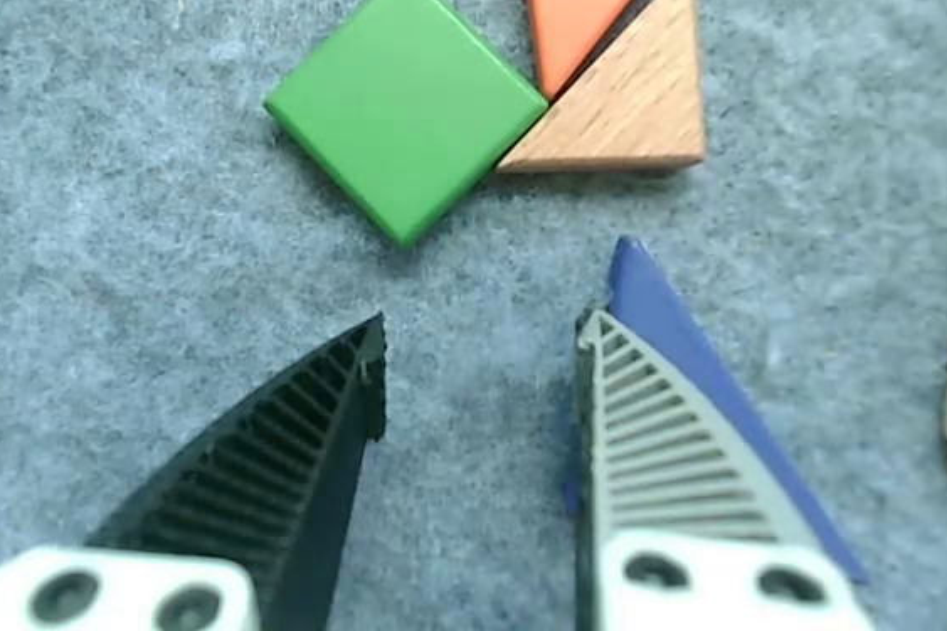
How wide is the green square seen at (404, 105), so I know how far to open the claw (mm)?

about 34 mm

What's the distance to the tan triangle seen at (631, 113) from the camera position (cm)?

about 13 cm

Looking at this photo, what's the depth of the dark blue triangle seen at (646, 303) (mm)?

about 124 mm

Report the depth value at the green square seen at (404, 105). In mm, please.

about 128 mm

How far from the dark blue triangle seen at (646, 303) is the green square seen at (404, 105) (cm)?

about 5 cm

